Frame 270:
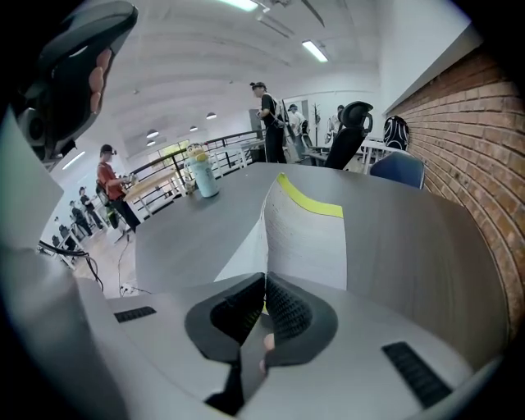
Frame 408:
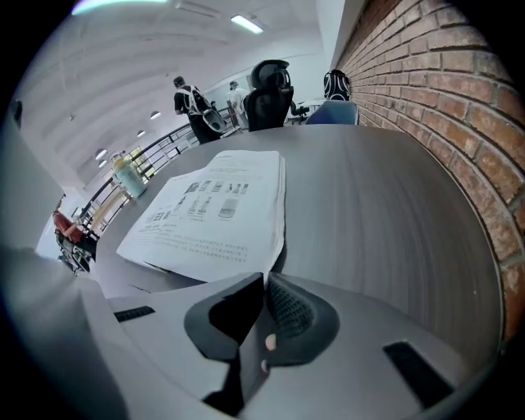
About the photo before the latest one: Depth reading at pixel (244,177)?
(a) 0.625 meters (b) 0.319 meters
(a) 0.625 meters

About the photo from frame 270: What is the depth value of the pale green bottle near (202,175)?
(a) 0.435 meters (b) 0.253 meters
(a) 0.435 meters

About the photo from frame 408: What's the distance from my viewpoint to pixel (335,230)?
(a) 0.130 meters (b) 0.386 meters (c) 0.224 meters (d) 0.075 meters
(a) 0.130 meters

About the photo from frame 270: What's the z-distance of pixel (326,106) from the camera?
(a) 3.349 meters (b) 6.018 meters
(a) 3.349 meters

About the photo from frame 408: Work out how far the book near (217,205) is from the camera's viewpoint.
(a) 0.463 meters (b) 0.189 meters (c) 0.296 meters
(b) 0.189 meters

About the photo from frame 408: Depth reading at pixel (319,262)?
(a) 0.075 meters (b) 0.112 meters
(b) 0.112 meters

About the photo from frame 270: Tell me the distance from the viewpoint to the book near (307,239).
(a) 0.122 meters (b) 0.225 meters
(b) 0.225 meters

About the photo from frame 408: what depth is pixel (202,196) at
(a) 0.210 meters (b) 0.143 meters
(a) 0.210 meters

